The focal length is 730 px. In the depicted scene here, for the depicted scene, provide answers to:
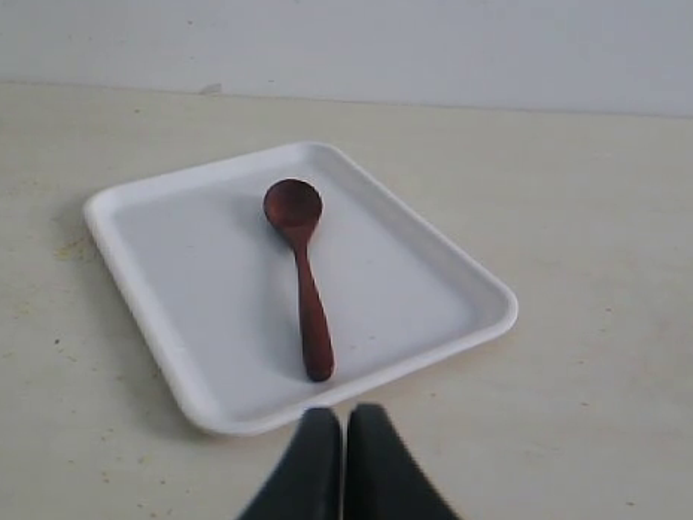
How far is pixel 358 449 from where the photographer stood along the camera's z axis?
99 millimetres

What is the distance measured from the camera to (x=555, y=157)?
59.0 centimetres

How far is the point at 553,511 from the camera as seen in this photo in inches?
12.56

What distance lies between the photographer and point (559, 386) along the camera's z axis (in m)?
0.380

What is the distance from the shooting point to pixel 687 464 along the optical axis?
13.41 inches

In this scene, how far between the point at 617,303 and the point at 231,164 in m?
0.293

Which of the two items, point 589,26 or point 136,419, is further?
point 589,26

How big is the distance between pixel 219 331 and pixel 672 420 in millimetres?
239

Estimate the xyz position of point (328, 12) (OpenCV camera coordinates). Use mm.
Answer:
(-15, -211, 630)

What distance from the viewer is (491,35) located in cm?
62.5

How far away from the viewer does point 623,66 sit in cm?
62.7

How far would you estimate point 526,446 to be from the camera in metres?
0.348

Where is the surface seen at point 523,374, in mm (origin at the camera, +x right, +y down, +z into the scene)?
(94, 61, 387)

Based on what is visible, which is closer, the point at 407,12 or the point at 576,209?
the point at 576,209

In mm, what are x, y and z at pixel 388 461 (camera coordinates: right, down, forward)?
(5, 26, 96)

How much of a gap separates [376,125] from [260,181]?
136 millimetres

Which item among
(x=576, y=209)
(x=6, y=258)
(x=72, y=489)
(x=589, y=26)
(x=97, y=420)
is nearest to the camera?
(x=72, y=489)

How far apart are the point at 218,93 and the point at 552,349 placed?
0.422m

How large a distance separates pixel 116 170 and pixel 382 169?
20.4 cm

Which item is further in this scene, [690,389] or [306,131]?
[306,131]

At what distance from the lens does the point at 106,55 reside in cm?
68.0

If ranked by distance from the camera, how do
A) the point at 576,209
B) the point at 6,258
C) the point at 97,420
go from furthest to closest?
1. the point at 576,209
2. the point at 6,258
3. the point at 97,420

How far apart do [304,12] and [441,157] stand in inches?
6.95
